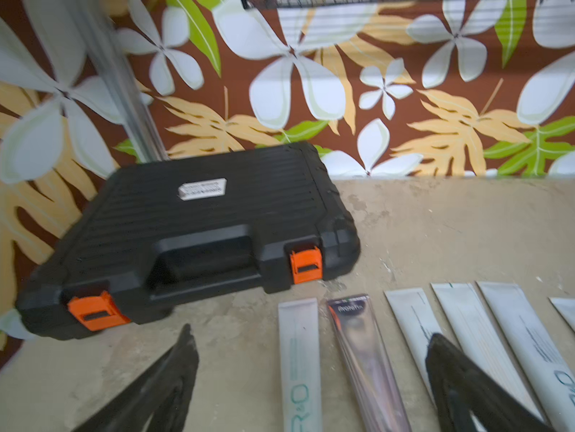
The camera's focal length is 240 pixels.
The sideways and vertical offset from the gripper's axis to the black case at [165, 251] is 17.4 cm left and 7.7 cm down.
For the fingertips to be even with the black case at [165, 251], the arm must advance 17.0 cm.
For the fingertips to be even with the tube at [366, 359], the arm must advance 9.4 cm.
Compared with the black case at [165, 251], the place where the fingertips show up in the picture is lower.
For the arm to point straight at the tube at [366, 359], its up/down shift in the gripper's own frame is 14.8 cm down.
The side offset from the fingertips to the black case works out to 17.4 cm left.
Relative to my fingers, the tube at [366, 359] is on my right.
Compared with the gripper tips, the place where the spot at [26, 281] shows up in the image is higher.
